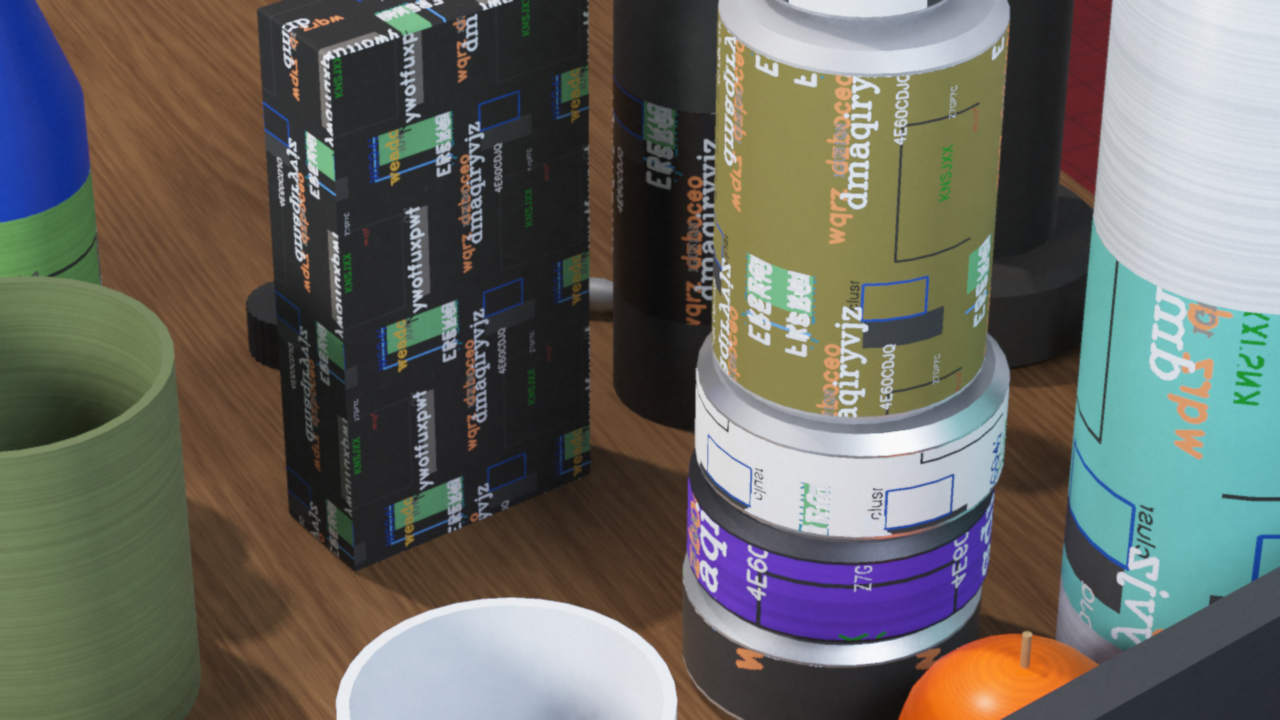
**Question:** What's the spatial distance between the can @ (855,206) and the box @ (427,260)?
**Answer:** Approx. 0.168 metres.

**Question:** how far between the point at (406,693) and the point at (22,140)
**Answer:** Approx. 0.208 metres.

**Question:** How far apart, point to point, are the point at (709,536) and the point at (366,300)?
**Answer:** Approx. 0.123 metres.

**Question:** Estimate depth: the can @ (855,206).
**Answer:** Approx. 0.838 metres.

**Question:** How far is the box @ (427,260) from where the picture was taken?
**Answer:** Approx. 0.960 metres.

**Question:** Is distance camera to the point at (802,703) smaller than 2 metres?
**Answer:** Yes.

